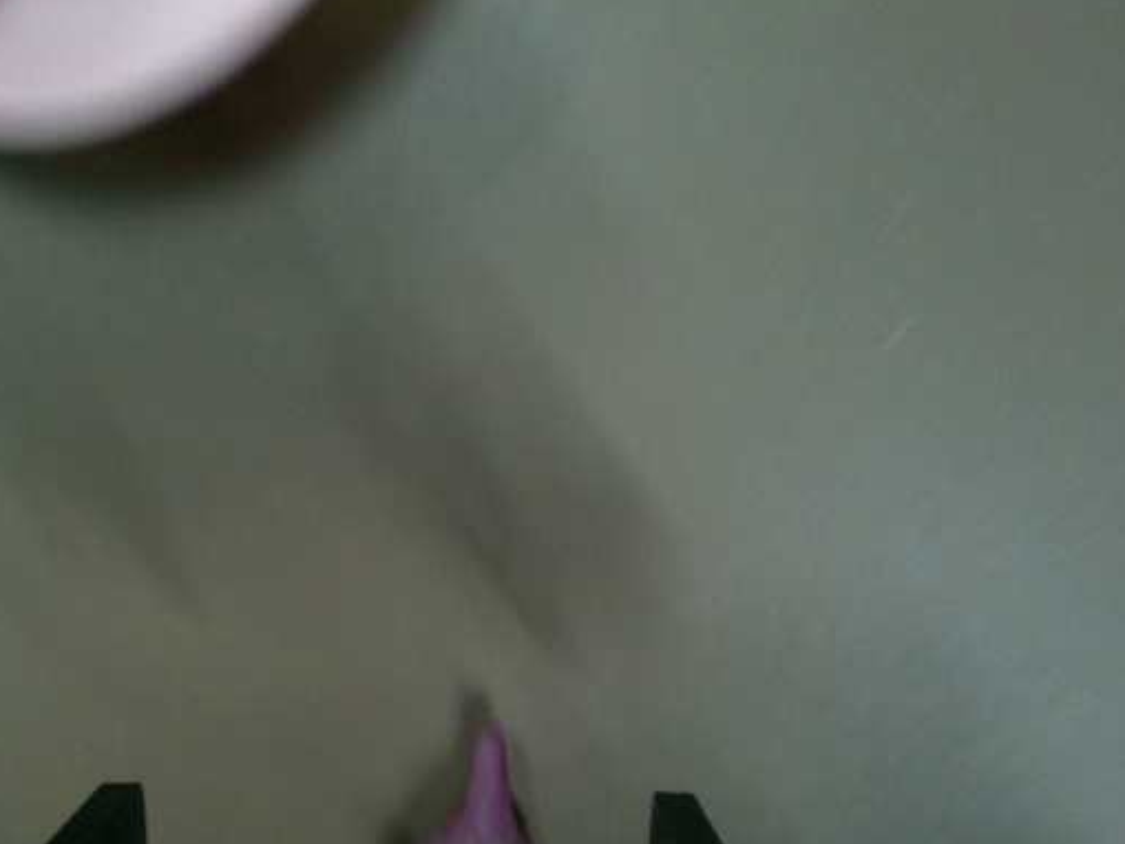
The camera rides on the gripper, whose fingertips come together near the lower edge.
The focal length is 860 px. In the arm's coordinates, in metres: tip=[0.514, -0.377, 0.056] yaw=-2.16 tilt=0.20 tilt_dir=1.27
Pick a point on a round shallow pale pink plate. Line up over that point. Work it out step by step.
Round shallow pale pink plate: pixel (32, 65)
Where the gripper would land: (458, 724)
Gap right in the picture ≈ -0.097 m
Gap up in the picture ≈ 0.164 m
Picture right, in the arm's axes = (cos(yaw), sin(yaw)) = (cos(-2.16), sin(-2.16)) = (-0.556, -0.831)
Picture up, in the arm's axes = (-sin(yaw), cos(yaw)) = (0.831, -0.556)
Move = gap right · picture right + gap up · picture up = -0.097 · (-0.556, -0.831) + 0.164 · (0.831, -0.556) = (0.190, -0.011) m
Target = tip + move = (0.514, -0.377) + (0.190, -0.011) = (0.704, -0.388) m
Distance to move = √(0.190² + (-0.011)²) = 0.190 m
Lined up to begin with (within 0.02 m)? 0.190 ≥ 0.02, so no
